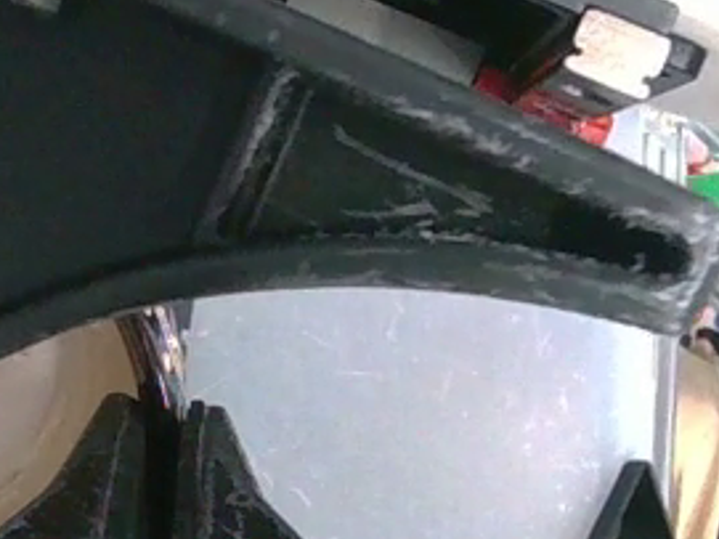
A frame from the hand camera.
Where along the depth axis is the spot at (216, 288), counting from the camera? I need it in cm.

9.7

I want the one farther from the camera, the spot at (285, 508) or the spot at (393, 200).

spot at (285, 508)

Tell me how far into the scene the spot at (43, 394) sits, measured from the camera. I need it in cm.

16.4

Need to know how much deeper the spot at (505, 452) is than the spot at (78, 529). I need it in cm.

51.1

